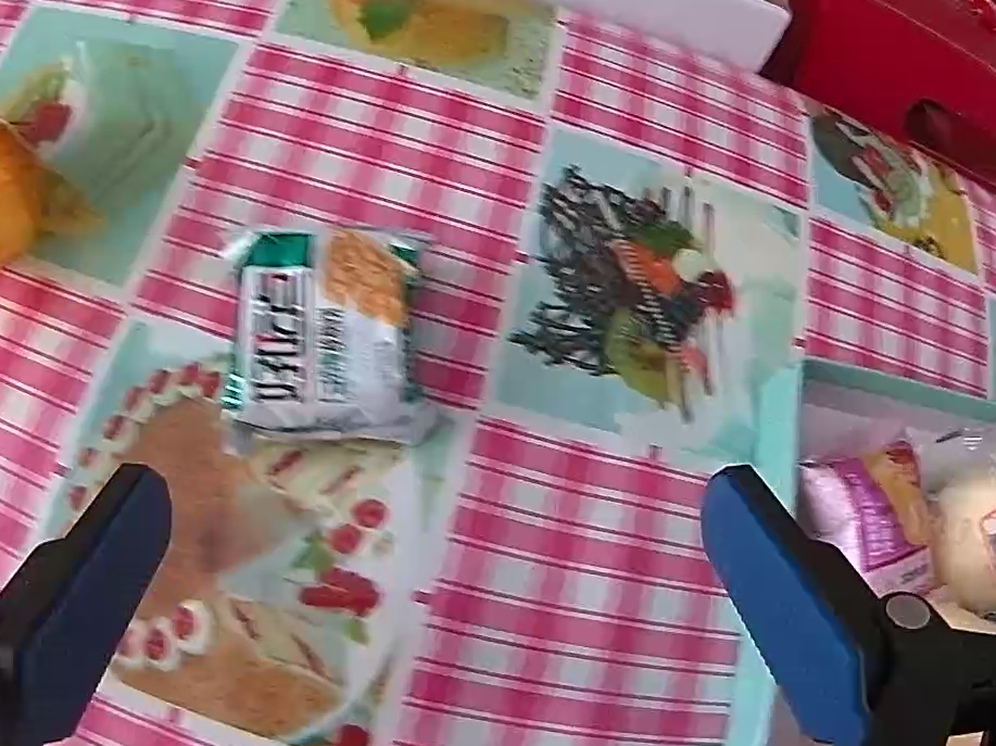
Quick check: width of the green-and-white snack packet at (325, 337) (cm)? 5.2 centimeters
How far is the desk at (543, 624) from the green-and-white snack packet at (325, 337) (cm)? 11.0 centimeters
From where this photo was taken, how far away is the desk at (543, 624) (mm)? 183 millimeters
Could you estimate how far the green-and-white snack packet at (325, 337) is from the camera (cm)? 19.2 centimeters
